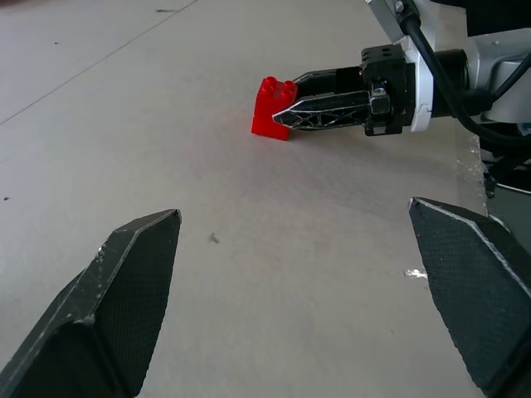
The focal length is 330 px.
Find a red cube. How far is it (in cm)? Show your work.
Location: (270, 109)
Opposite edges: (268, 137), (279, 81)
Size in pixels = sqrt((279 - 268)**2 + (137 - 81)**2) = 57 px
Real size ~ 4.6 cm
Depth = focal length * real size / size in pixels = 330 * 4.6 / 57 = 26.6 cm
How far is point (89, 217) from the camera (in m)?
0.211
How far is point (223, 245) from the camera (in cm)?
20.4
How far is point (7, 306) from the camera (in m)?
0.169
